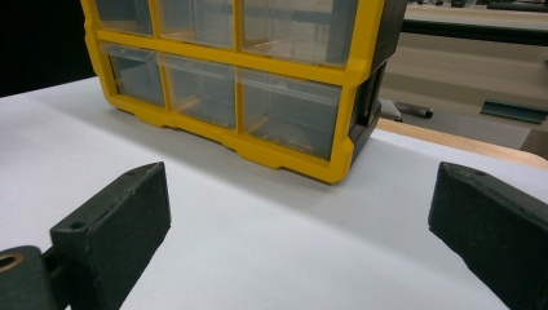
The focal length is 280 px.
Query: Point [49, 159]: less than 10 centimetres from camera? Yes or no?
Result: no
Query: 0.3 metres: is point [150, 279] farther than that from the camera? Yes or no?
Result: no
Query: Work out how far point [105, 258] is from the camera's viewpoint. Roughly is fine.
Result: about 6 centimetres
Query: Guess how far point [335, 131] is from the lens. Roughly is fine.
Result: about 27 centimetres
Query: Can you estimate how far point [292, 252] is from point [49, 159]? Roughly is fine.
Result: about 30 centimetres
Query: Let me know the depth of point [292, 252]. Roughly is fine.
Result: about 22 centimetres
